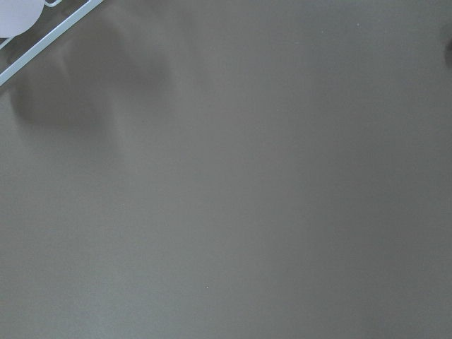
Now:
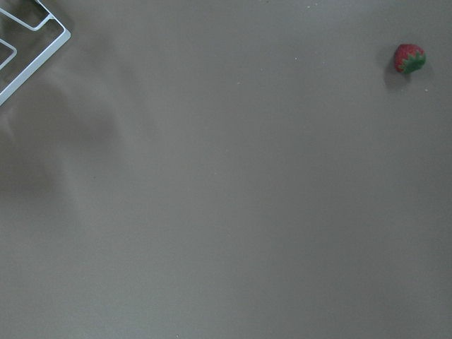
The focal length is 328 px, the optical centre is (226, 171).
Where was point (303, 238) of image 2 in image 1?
[344, 206]
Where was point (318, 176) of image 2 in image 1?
[367, 145]
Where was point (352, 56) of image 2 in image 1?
[415, 28]
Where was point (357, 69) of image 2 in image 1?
[418, 42]
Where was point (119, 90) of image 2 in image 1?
[177, 36]
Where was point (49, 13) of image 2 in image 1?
out of view
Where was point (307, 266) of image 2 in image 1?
[345, 234]
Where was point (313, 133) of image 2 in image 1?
[367, 102]
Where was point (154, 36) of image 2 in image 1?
out of view
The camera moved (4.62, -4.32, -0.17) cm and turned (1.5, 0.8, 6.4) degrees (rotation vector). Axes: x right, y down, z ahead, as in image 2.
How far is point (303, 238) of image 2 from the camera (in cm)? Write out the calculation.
Same point in image 1: (344, 206)
Lens distortion: small
Corrected for the turn = (344, 206) rotated by (-1.5, -0.8, -6.4) degrees = (343, 201)
Shift in x = 343 - 303 = 40 px
Pixels from centre = 343 - 226 = 117 px
Depth = (focal length * move right - pixels from centre * move ahead) / shift = (328 * 4.62 - 117 * (-0.17)) / 40 = (1515.36 - (-19.89)) / 40 = 1535.25 / 40 = 38.4 cm
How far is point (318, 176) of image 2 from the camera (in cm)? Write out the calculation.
Same point in image 1: (367, 145)
Lens distortion: small
Corrected for the turn = (367, 145) rotated by (-1.5, -0.8, -6.4) degrees = (358, 139)
Shift in x = 358 - 318 = 40 px
Pixels from centre = 358 - 226 = 132 px
Depth = (focal length * move right - pixels from centre * move ahead) / shift = (328 * 4.62 - 132 * (-0.17)) / 40 = (1515.36 - (-22.44)) / 40 = 1537.8 / 40 = 38.4 cm
